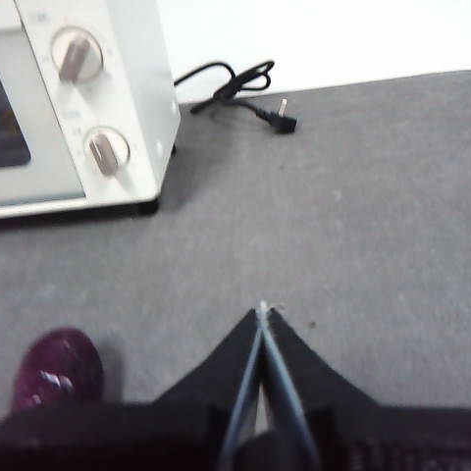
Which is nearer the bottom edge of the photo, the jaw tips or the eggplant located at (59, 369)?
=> the eggplant located at (59, 369)
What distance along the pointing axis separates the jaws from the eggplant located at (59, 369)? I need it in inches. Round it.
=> 3 in
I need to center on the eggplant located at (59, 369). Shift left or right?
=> left
